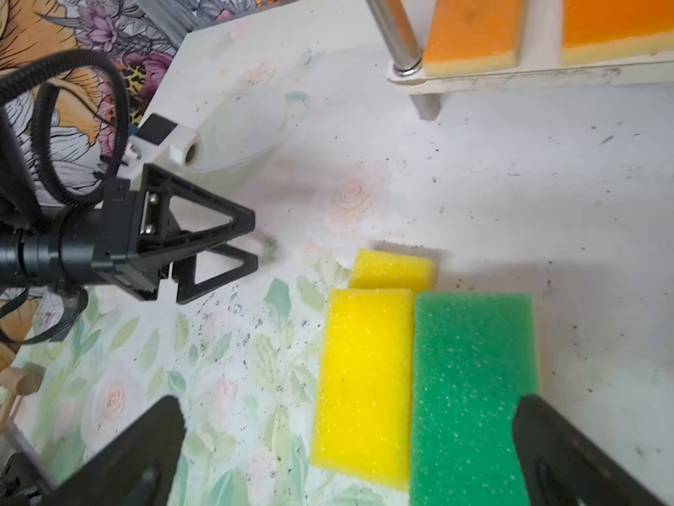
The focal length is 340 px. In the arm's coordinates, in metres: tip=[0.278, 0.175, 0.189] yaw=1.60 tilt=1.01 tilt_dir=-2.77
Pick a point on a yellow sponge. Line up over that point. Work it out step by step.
Yellow sponge: at (366, 371)
Where the gripper would land: (450, 406)
Gap right in the image ≈ -0.059 m
Gap up in the image ≈ 0.019 m
Image right, in the arm's axes = (cos(yaw), sin(yaw)) = (cos(1.60), sin(1.60)) = (-0.029, 1.000)
Image up, in the arm's axes = (-sin(yaw), cos(yaw)) = (-1.000, -0.029)
Move = gap right · image right + gap up · image up = -0.059 · (-0.029, 1.000) + 0.019 · (-1.000, -0.029) = (-0.017, -0.060) m
Goal = tip + move = (0.278, 0.175) + (-0.017, -0.060) = (0.261, 0.115) m
Length of the move = √((-0.017)² + (-0.060)²) = 0.062 m
Lined up to begin with (within 0.02 m)? 0.062 ≥ 0.02, so no
